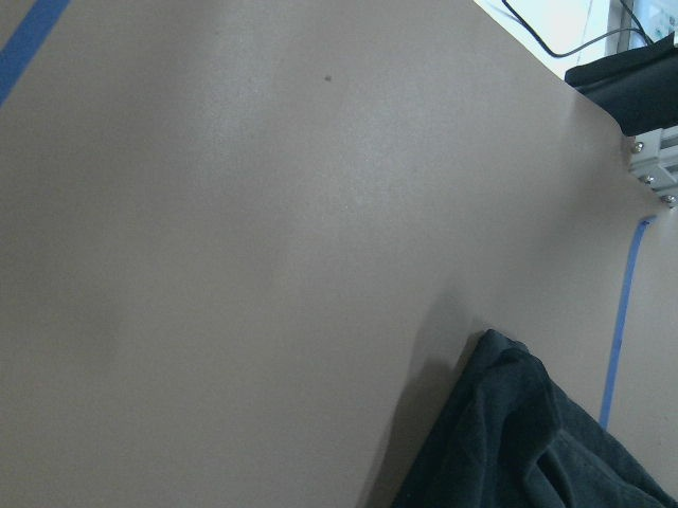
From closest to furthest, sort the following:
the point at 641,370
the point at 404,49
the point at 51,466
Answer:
the point at 51,466 < the point at 404,49 < the point at 641,370

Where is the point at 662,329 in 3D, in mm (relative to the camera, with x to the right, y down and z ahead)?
(257, 58, 391)

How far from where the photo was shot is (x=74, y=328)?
0.638 ft

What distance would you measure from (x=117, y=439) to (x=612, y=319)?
334 mm

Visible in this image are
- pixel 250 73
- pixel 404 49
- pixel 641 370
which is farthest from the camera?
pixel 641 370

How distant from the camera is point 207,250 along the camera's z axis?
0.223 m

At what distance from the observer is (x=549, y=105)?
13.84 inches

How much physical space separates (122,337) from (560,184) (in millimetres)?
299

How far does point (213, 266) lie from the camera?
8.82 inches

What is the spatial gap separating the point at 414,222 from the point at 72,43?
186 mm

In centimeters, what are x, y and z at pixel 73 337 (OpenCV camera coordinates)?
(-10.5, 3.2, 19.4)

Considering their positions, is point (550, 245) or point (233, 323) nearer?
point (233, 323)

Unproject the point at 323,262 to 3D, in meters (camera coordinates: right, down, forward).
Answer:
(-0.008, 0.003, 0.251)

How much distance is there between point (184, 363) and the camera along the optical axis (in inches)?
8.40

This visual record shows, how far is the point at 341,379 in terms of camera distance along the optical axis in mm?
249

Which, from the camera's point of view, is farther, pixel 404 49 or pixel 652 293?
pixel 652 293

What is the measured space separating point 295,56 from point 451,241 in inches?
5.38

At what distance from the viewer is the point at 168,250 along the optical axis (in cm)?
21.5

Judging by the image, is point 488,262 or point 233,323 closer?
point 233,323

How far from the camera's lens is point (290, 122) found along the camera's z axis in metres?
0.251

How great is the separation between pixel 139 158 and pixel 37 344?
85 millimetres

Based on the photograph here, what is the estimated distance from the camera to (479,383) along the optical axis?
9.78 inches

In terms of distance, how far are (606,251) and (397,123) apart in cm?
19.8
